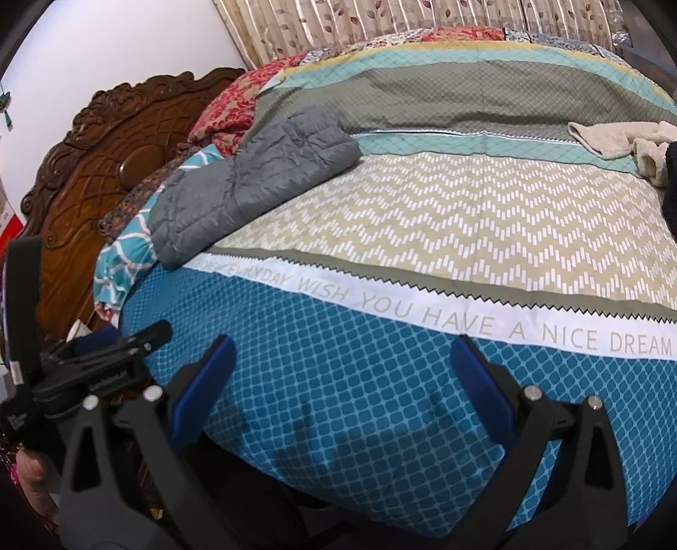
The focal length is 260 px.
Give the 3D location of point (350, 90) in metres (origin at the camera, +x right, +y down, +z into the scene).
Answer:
(0.020, -0.486, 0.578)

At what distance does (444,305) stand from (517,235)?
5.13 inches

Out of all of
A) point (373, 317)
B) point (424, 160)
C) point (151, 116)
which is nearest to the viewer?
point (373, 317)

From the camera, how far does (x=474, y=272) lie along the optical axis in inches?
9.77

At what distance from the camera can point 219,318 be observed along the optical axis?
34.7cm

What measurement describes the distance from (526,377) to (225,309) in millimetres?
379

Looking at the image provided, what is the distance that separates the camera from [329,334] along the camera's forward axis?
26.9 centimetres

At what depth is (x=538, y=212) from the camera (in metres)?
0.262

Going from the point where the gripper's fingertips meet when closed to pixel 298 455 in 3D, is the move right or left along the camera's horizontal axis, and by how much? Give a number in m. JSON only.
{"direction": "left", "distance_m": 0.041}

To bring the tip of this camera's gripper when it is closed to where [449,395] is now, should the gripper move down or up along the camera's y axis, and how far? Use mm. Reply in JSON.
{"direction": "down", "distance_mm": 68}

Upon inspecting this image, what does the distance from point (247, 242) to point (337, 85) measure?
20.63 inches

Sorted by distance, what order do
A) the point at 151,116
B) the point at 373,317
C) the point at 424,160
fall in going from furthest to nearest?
the point at 151,116, the point at 424,160, the point at 373,317

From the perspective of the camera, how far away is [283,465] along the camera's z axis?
0.187m

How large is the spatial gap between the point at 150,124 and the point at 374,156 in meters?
0.936

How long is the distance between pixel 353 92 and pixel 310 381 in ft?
2.213

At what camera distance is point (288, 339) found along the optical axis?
0.925 feet

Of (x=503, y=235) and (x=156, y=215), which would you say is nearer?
(x=503, y=235)

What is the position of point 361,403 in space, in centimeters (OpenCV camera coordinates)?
(1.6, 11.6, 21.0)

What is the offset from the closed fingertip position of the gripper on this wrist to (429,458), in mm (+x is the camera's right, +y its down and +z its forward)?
(67, 110, 29)

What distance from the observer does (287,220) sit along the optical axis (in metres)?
0.440

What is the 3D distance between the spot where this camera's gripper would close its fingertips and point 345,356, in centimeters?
12.6

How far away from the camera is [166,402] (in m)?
0.065

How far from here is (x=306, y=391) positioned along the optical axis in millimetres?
233

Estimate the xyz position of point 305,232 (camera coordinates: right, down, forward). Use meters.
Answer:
(-0.057, -0.060, 0.392)

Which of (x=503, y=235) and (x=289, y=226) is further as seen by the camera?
(x=289, y=226)

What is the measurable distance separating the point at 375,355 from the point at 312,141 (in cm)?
41.6

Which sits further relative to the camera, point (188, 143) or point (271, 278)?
point (188, 143)
